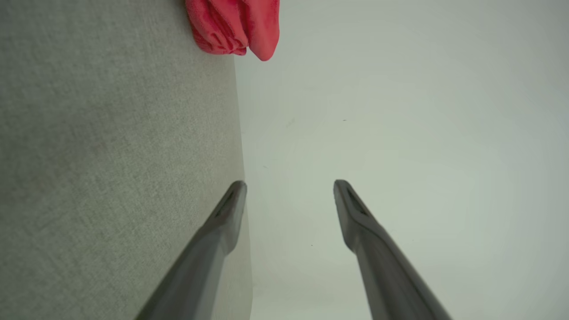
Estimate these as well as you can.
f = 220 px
1. Tell which is farther away: point 166,69 or point 462,51.
point 462,51
2. Tell which is farther away: point 193,38 or point 396,20.
point 396,20
3. Tell which is farther away: point 307,20 or point 90,102.
point 307,20
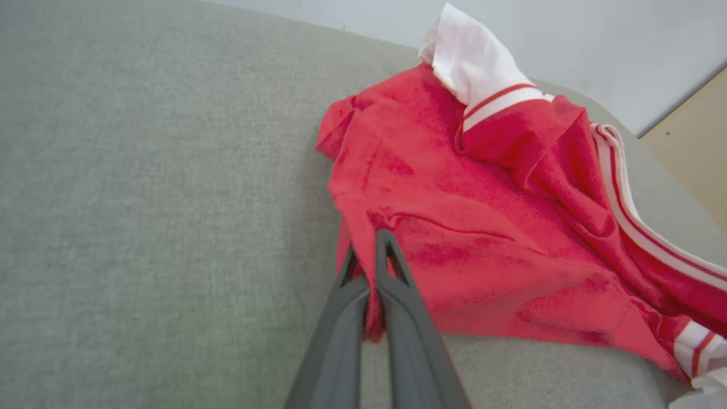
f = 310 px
4. Tell which is farther away: point 297,336 or point 541,101.
point 541,101
5. Tell which is farther away: point 47,101 or point 593,207.
point 593,207
6. Tell which is farther away: point 689,341 or point 557,13.
point 557,13
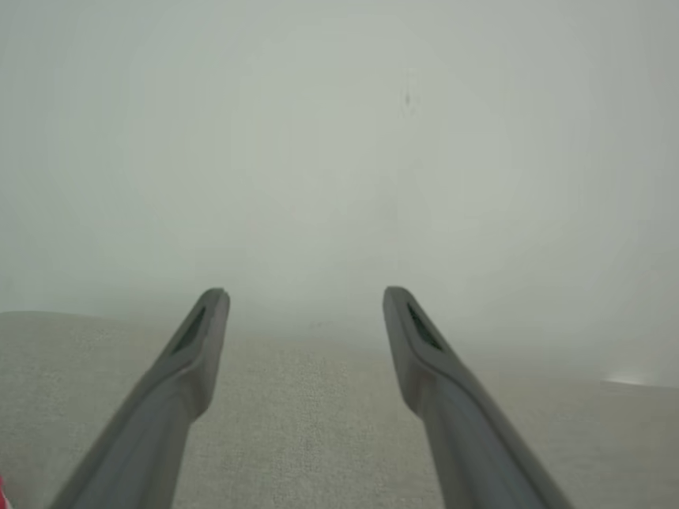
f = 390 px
7. Tell which is farther away: point 538,15 or point 316,310.
point 316,310
8. Tell which is farther away: point 637,19 or point 205,321.
point 637,19
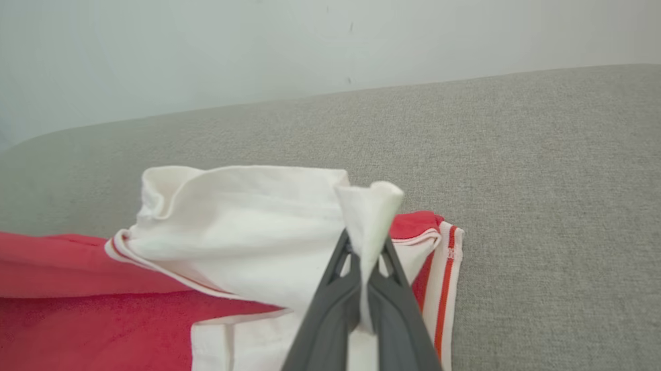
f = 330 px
9. Tell which is farther away: point 453,221 or point 592,316.
point 453,221
